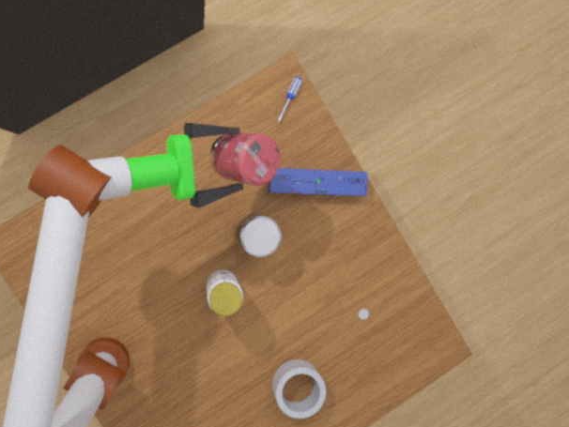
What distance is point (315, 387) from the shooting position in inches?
40.55

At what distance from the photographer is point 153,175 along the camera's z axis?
684 millimetres

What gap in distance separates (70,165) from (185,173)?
0.16 meters

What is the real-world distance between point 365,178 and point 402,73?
39.76 inches

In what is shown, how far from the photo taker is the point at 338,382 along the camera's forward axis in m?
1.04

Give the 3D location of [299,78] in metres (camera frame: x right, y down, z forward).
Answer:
(0.029, -0.271, 0.991)

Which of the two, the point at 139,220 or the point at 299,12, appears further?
the point at 299,12

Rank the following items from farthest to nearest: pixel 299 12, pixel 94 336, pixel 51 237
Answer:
pixel 299 12 → pixel 94 336 → pixel 51 237

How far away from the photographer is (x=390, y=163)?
1.86m

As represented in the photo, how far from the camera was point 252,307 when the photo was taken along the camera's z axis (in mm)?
1008

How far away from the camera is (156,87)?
170.8 cm

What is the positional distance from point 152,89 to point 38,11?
2.391ft

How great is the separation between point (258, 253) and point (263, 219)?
0.06 meters

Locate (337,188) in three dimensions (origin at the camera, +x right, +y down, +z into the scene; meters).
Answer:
(0.105, -0.051, 0.991)

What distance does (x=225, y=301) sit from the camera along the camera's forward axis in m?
0.85

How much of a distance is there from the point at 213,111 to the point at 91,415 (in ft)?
1.91

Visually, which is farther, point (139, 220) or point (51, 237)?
point (139, 220)

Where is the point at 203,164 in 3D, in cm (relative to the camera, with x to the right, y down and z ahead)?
(-16.2, -9.7, 98.0)

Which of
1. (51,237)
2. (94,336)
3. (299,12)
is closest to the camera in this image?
(51,237)

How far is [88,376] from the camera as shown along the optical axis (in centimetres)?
82.5

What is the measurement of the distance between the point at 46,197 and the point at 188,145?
20.4 centimetres

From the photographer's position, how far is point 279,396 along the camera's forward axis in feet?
3.20
